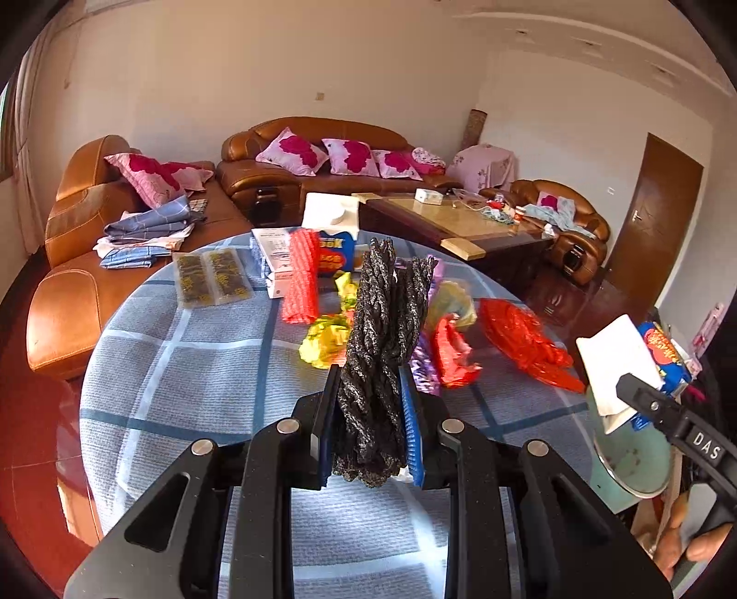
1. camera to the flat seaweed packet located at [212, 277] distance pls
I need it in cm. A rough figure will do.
34 cm, roughly.
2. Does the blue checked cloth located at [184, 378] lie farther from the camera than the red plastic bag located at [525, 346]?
No
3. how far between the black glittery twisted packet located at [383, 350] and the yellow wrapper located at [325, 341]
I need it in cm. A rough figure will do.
About 13 cm, straight-line.
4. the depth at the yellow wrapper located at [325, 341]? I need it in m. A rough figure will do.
0.23 m, roughly.
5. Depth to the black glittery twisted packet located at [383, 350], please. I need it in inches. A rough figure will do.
The depth is 4 in.
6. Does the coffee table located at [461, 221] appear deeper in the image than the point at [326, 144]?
No
